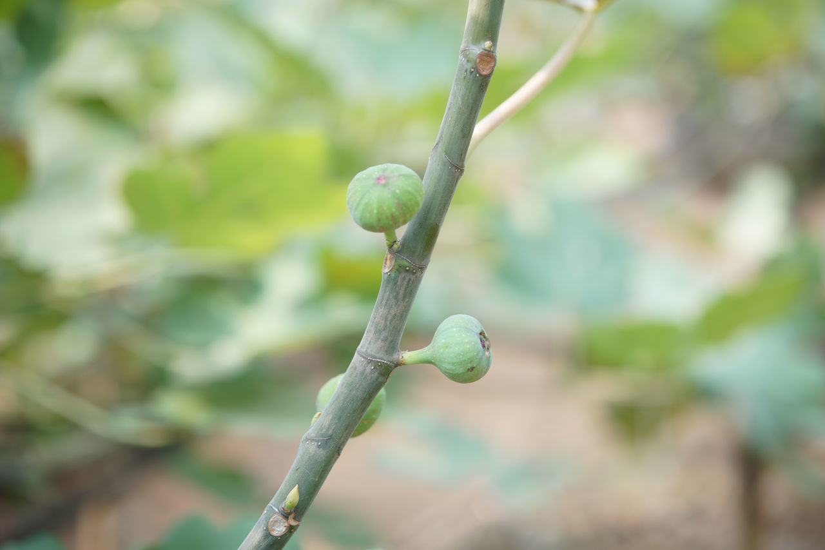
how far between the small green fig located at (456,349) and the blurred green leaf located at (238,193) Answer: ~0.324 meters
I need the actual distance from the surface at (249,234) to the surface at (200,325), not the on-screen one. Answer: Just about 0.148 meters.
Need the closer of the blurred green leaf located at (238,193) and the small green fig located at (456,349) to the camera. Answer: The small green fig.
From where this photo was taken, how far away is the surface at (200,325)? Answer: 0.741 meters from the camera.
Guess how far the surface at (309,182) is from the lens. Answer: I'd estimate 0.592 meters.
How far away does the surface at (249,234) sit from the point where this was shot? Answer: Maybe 0.627 meters.
